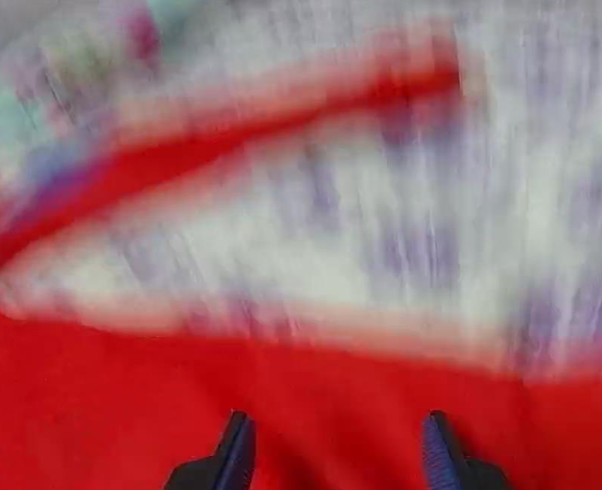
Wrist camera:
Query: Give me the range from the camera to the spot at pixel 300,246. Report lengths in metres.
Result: 0.226 m
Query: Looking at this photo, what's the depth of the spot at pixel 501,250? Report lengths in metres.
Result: 0.188 m
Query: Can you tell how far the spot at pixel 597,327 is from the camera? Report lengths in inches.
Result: 5.7 in
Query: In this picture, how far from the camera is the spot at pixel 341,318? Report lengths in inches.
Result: 7.2 in
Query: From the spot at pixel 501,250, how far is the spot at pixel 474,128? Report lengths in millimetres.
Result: 113 mm
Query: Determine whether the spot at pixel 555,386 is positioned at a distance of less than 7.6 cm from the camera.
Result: Nope
